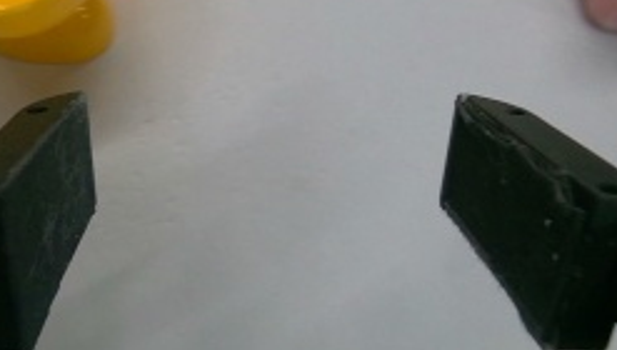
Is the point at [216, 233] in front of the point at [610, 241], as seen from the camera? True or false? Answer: false
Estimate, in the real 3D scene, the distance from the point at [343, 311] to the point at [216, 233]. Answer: The distance is about 4.3 cm.
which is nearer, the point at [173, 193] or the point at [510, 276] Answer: The closer one is the point at [510, 276].
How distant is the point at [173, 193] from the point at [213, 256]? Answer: Looks like 2.2 cm.
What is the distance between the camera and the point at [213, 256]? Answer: Maybe 15.6 cm.
